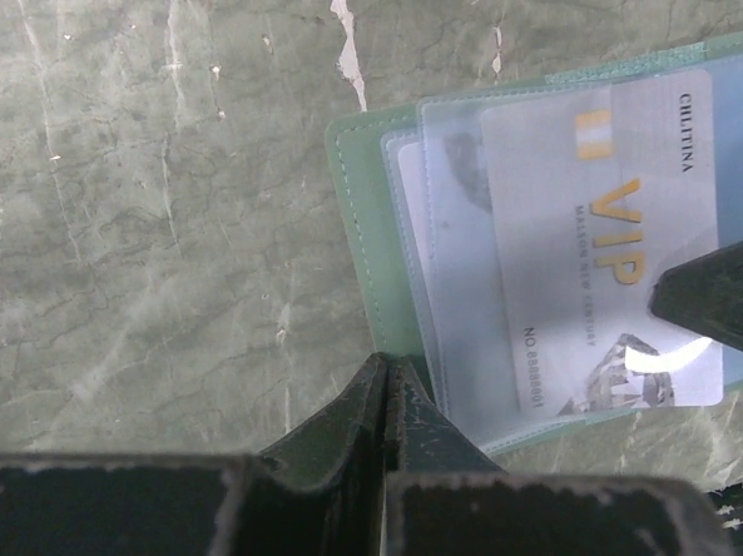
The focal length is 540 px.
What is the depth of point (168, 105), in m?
0.124
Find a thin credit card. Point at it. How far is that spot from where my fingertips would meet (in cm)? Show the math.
Where the fingertips would meet: pixel (390, 367), depth: about 14.9 cm
Thin credit card: pixel (600, 150), depth: about 13.5 cm
Ahead = object depth - fingertip depth = 13.5 - 14.9 = -1.4 cm
Right of the fingertips: about 5.3 cm
Down from the fingertips: about -5.6 cm
Distance = sqrt(ahead^2 + right^2 + down^2) = sqrt((-1.4)^2 + 5.3^2 + (-5.6)^2) = 7.8 cm
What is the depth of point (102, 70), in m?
0.120
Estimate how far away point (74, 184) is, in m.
0.125
